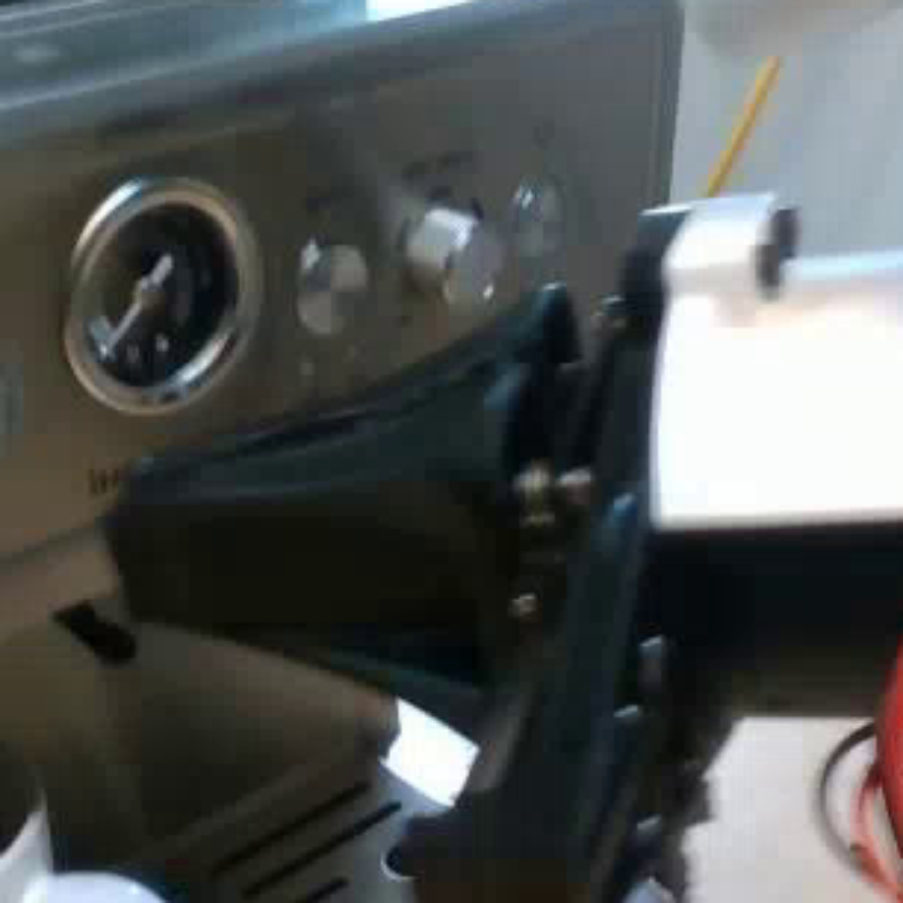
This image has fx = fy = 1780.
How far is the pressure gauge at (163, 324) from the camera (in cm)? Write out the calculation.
Physical size ≈ 4.4 cm
Endpoints: (163, 181), (163, 411)
Apparent size = 411 − 181 = 230 px
Depth = focal length × physical size / apparent size = 1780 × 4.4 / 230 = 34.1 cm
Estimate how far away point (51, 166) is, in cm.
31.1
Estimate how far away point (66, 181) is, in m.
0.315
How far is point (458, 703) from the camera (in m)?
0.241
